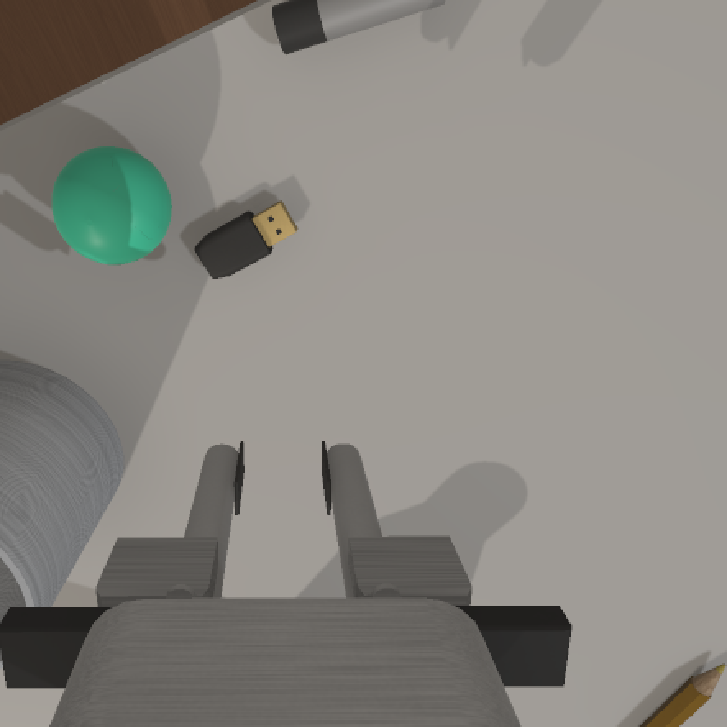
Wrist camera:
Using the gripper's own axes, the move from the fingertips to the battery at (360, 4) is 0.022 m right, 0.126 m up and 0.037 m forward.
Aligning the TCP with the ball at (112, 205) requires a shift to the left.
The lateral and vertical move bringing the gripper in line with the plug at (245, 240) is 0.013 m left and 0.055 m up.
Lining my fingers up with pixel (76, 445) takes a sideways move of 0.083 m left.
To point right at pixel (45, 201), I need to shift 0.091 m left and 0.067 m up.
